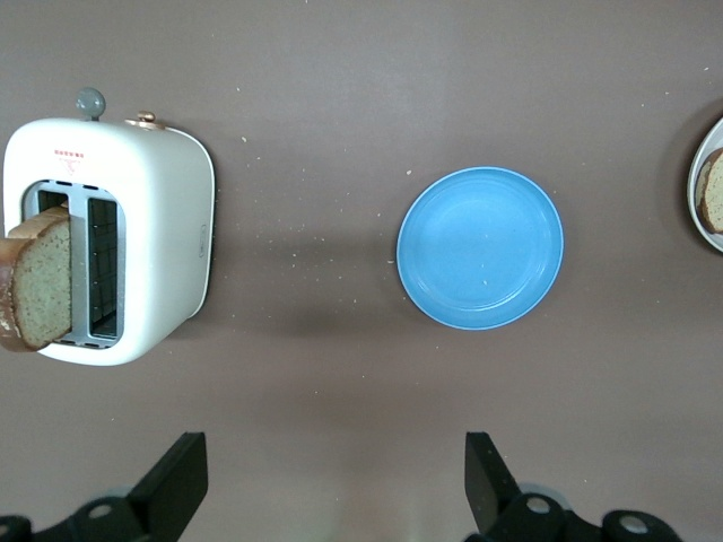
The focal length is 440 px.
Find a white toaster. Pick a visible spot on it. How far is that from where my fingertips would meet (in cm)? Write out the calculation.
Where the fingertips would meet: pixel (337, 441), depth ≈ 16.4 cm
White toaster: pixel (133, 180), depth ≈ 36.6 cm
Ahead = object depth - fingertip depth = 36.6 - 16.4 = 20.2 cm
Right of the fingertips ≈ -18.4 cm
Down from the fingertips ≈ -14.3 cm
Distance = sqrt(ahead^2 + right^2 + down^2) = sqrt(20.2^2 + (-18.4)^2 + (-14.3)^2) = 30.8 cm
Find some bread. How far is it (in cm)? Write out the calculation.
Location: (36, 247)
Edge pixels: (35, 216), (35, 350)
Span in pixels = 350 - 216 = 134 px
Real span ≈ 10.9 cm
Distance = focal length * real span / span in pixels = 440 * 10.9 / 134 = 35.8 cm
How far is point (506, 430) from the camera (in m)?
0.612
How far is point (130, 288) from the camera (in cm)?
38.8
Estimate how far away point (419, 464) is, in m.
0.628
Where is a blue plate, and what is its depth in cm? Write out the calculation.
Location: (480, 236)
Edge pixels: (397, 248), (563, 248)
Span in pixels = 563 - 397 = 166 px
Real span ≈ 20.0 cm
Distance = focal length * real span / span in pixels = 440 * 20.0 / 166 = 53.0 cm
